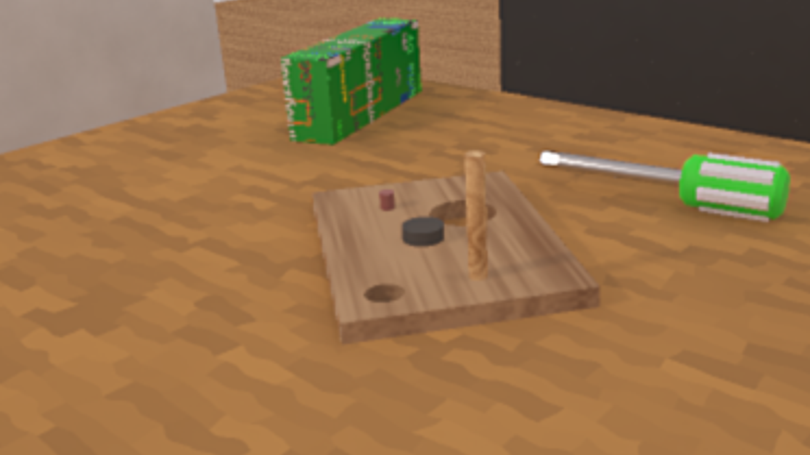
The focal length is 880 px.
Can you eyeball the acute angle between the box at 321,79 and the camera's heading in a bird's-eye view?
27°
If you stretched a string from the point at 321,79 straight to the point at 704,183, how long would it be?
246 mm
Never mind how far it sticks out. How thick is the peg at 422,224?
19 mm
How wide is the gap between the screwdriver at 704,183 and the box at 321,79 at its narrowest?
148 mm
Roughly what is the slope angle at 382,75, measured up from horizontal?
90°
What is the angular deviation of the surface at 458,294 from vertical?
89°
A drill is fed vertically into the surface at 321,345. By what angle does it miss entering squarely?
0°
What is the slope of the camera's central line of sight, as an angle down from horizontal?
23°
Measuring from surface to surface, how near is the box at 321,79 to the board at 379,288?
105 mm
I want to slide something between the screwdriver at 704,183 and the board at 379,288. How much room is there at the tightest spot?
21 mm
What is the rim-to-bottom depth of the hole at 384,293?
7 mm
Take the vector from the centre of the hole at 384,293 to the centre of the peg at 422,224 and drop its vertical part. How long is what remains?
54 mm
